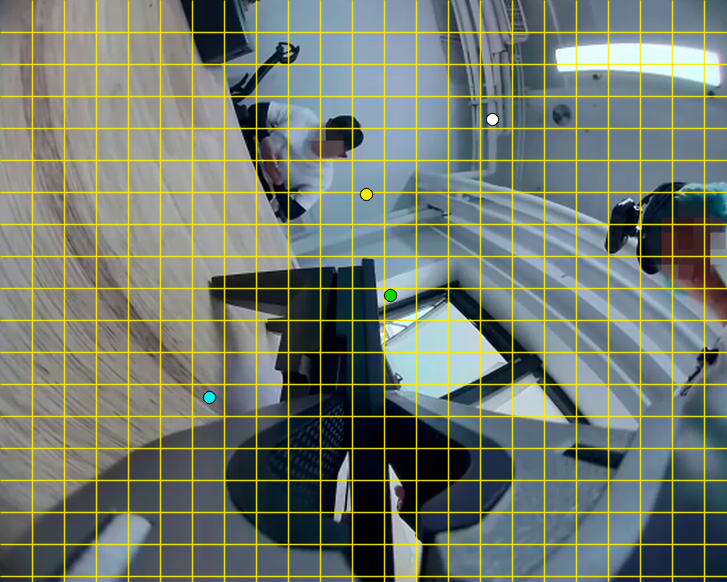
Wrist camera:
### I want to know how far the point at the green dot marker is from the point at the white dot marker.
208.9 cm

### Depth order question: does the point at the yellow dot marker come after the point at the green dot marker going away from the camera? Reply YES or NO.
YES

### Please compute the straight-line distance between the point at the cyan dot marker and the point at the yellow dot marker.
241.1 cm

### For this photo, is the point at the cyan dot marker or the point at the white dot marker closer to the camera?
The point at the cyan dot marker

